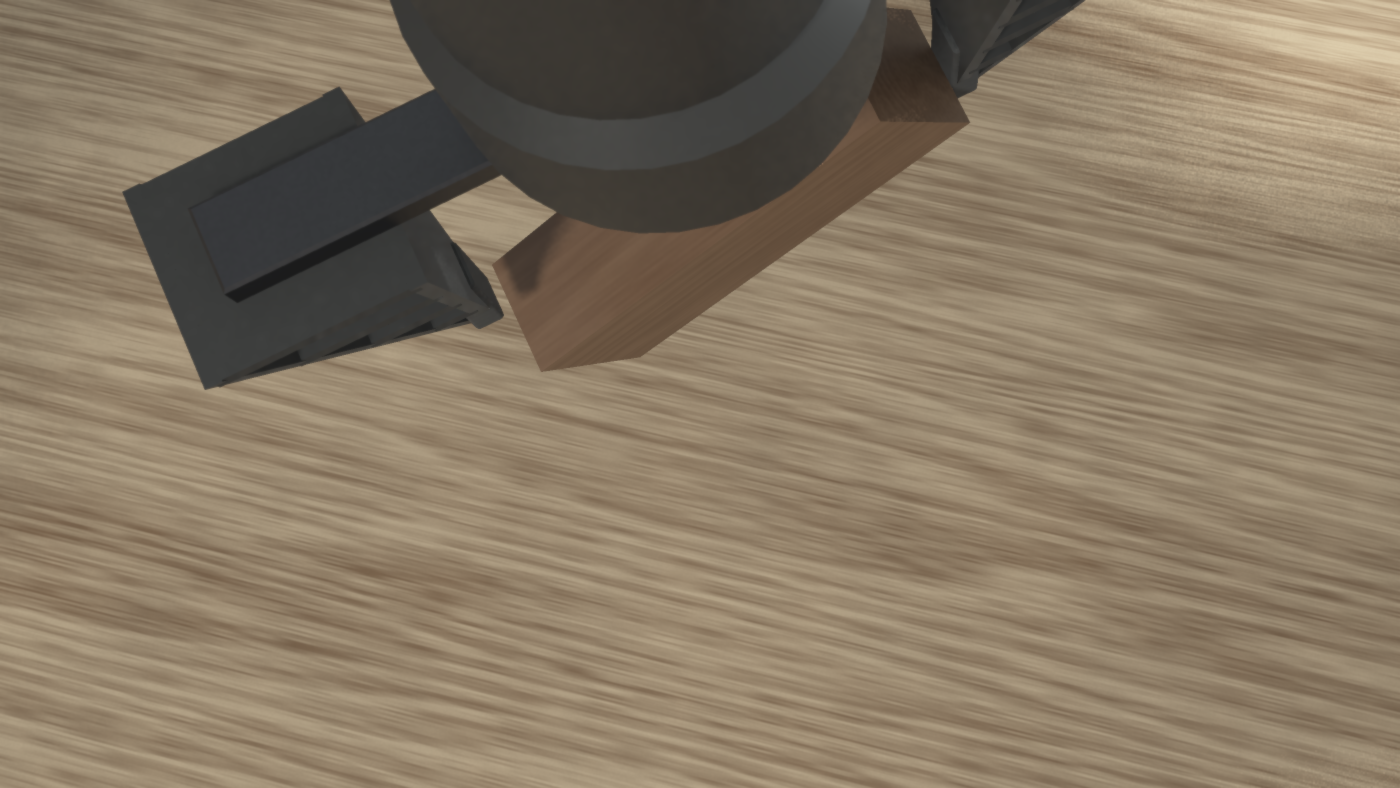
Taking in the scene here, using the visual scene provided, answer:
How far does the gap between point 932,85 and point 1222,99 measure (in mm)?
402

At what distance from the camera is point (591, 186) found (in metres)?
0.212

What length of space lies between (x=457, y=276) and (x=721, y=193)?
73 millimetres

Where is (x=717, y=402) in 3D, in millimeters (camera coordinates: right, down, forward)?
(6, 3, 595)

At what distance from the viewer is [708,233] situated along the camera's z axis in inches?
11.84

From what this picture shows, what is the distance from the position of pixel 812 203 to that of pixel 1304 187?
0.391 m

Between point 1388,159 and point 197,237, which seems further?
point 1388,159

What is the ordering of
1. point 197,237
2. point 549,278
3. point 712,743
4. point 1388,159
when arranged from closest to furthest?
point 197,237
point 549,278
point 712,743
point 1388,159

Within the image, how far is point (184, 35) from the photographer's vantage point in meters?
0.686

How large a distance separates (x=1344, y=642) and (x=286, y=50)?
416 millimetres

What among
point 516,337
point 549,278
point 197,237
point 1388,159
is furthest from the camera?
point 1388,159

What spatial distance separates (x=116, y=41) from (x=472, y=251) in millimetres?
169

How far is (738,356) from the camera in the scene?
0.605 metres

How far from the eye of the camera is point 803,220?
1.019 ft

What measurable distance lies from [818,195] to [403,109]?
8.3 centimetres

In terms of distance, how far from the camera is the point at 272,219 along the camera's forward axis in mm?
240

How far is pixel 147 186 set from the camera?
0.249 metres

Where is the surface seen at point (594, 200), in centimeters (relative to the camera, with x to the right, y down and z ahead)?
(-1.2, -2.3, 21.8)

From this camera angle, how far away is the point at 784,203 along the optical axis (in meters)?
0.296

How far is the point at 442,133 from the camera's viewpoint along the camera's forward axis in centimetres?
24.0

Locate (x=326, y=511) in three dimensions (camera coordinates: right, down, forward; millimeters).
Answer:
(-115, 36, 574)
